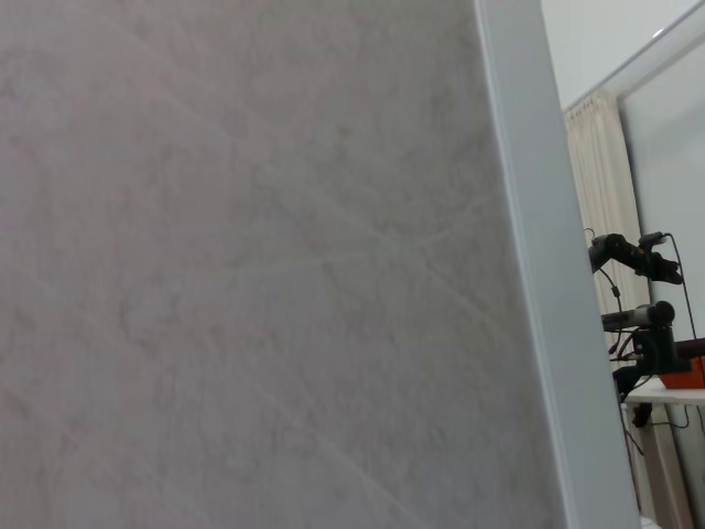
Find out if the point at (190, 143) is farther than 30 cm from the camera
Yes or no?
yes

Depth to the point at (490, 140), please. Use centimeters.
57.1 cm

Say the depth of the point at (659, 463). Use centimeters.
322.6 cm

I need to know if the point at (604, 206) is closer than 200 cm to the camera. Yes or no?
no

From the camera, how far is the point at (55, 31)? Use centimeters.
52.0 cm

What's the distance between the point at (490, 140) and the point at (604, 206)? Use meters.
3.147 m

